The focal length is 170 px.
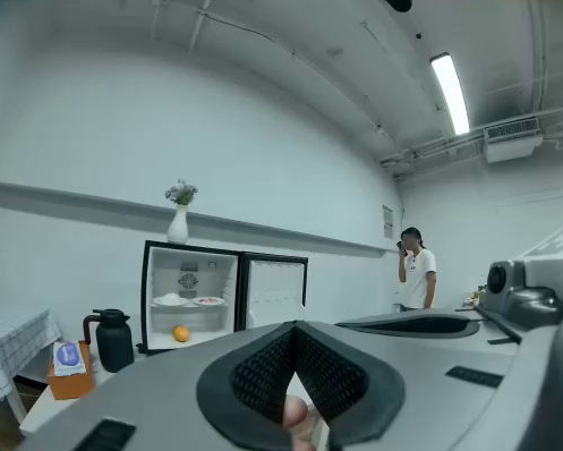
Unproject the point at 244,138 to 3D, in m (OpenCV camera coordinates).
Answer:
(-0.325, -0.750, 1.397)

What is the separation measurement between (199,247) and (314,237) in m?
1.222

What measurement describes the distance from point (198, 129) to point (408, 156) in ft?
10.232

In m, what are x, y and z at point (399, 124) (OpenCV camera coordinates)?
(1.720, -1.551, 2.045)

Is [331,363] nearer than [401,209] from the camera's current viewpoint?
Yes

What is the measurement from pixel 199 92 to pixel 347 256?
2324 millimetres

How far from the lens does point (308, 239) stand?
1.738m

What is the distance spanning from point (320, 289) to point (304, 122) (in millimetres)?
1900

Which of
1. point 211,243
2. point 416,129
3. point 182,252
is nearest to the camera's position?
point 182,252

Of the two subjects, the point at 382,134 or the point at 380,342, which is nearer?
the point at 380,342

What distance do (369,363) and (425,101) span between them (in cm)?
293.3

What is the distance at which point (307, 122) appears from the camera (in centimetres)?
188.9

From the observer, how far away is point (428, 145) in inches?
85.56

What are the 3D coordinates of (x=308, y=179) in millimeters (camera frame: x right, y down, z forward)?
(277, -477, 1730)

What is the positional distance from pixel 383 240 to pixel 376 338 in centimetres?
285.9

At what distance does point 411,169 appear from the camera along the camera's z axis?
2.859m

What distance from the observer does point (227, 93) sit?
1365mm

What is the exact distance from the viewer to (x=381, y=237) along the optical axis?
2428 millimetres

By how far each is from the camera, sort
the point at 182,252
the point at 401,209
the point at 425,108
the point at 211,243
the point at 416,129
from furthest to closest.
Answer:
the point at 401,209, the point at 416,129, the point at 425,108, the point at 211,243, the point at 182,252

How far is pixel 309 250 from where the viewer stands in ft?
5.657

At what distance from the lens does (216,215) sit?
3.894 feet

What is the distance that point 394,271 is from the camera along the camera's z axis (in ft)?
8.943

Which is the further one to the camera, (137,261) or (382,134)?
(382,134)
